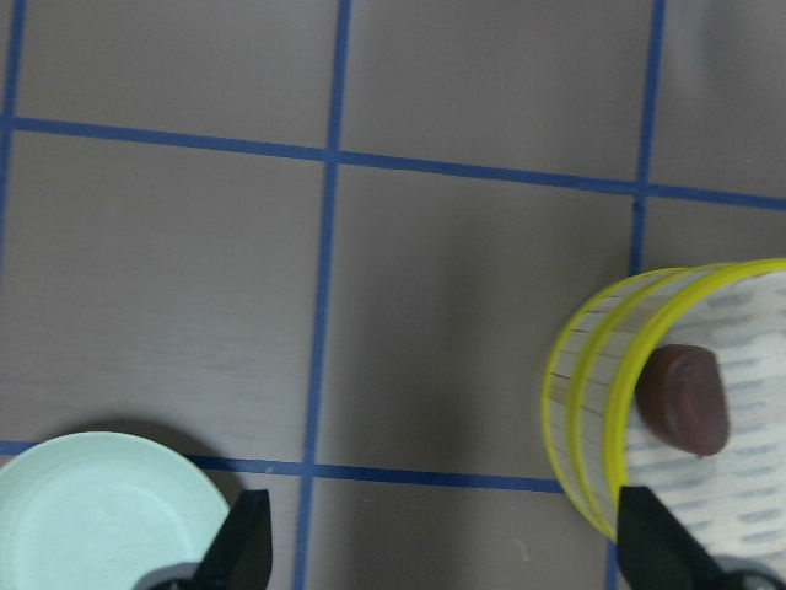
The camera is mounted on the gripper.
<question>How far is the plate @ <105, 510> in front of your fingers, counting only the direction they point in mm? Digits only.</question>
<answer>248</answer>
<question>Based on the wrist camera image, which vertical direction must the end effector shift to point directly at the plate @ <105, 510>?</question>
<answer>down</answer>
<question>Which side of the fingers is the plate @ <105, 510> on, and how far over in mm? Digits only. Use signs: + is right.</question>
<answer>-228</answer>
